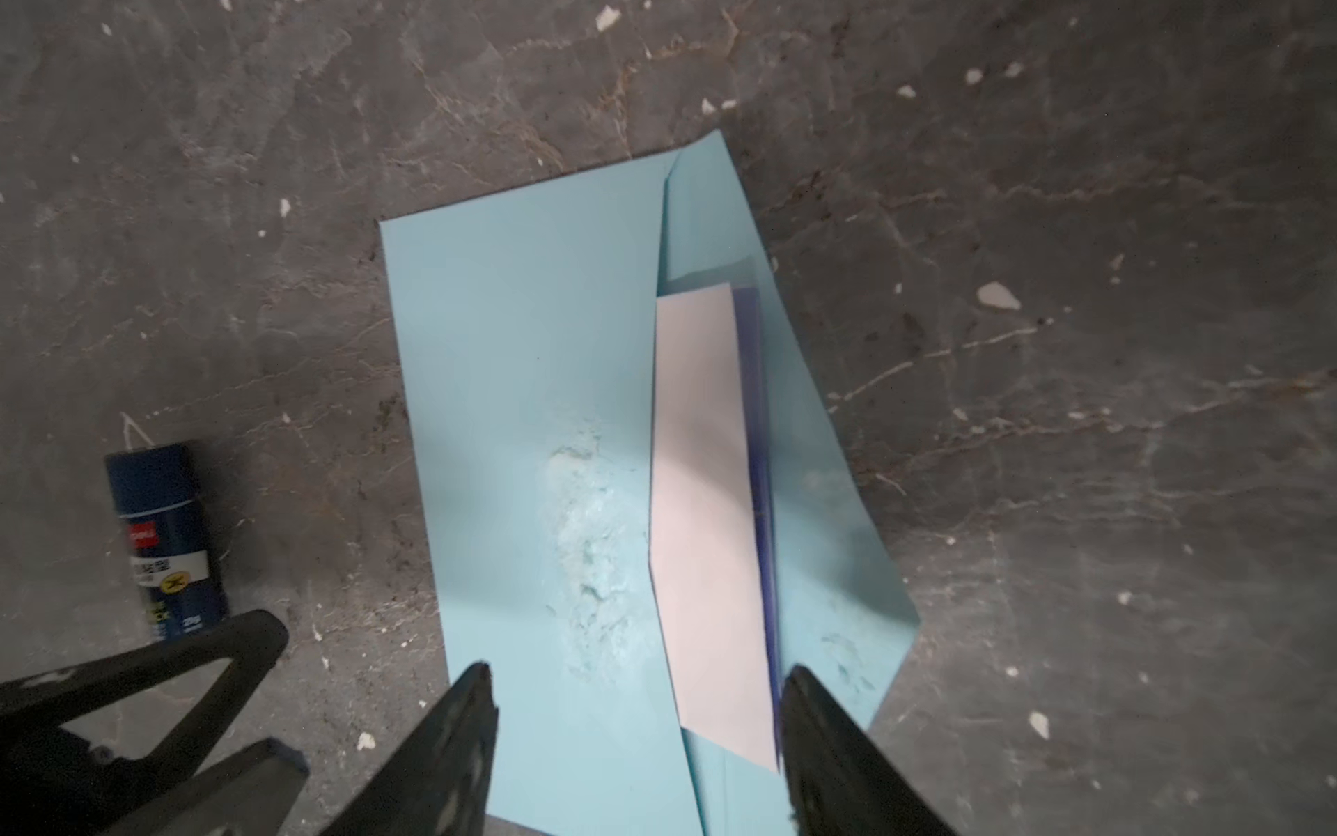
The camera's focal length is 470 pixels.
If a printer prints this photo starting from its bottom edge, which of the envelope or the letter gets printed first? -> the letter
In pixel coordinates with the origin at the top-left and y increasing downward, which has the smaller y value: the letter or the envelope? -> the envelope
